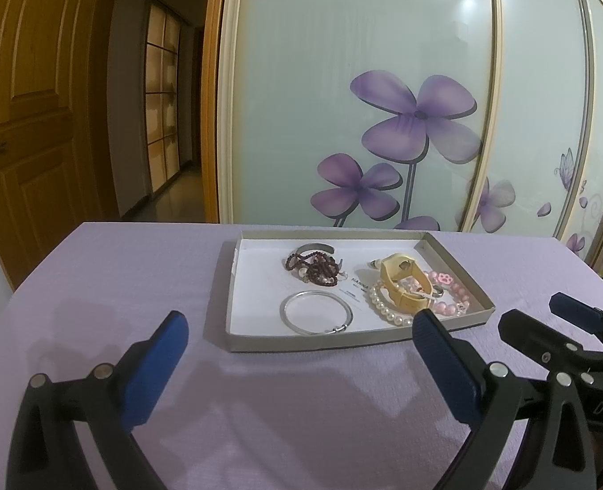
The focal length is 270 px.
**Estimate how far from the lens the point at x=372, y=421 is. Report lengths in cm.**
17.9 cm

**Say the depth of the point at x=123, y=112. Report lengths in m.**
1.588 m

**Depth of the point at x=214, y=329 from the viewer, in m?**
0.253 m

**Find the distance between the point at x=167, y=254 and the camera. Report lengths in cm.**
35.9 cm

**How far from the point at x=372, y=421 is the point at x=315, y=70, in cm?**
72.9 cm

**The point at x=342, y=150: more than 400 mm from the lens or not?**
yes

